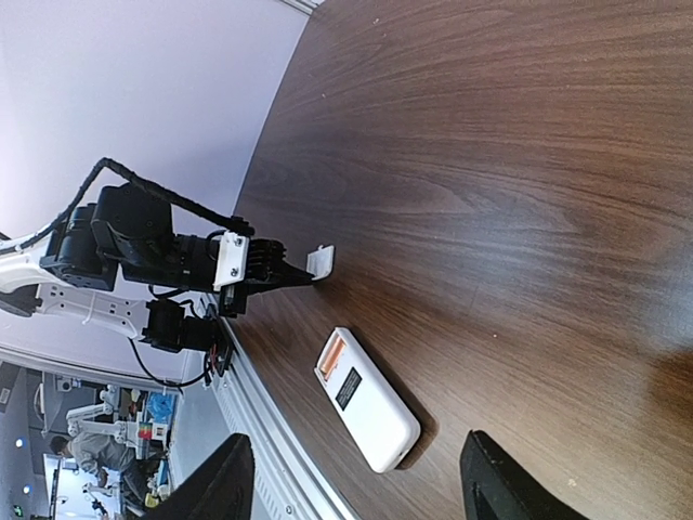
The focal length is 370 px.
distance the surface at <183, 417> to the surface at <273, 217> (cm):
58.8
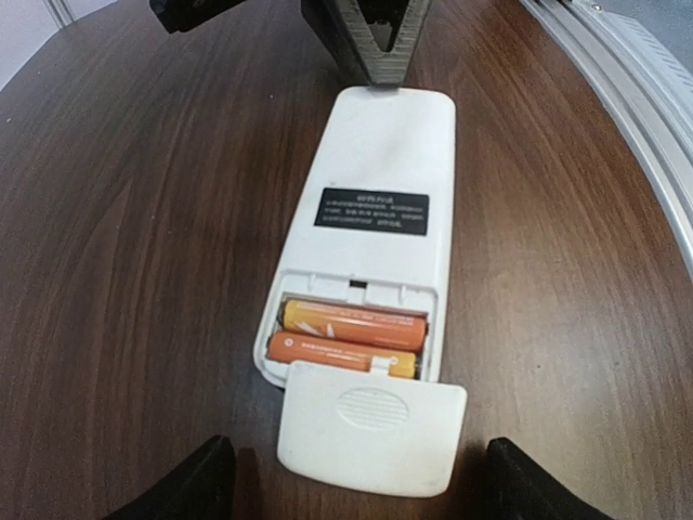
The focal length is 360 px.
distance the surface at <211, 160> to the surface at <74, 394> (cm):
12.5
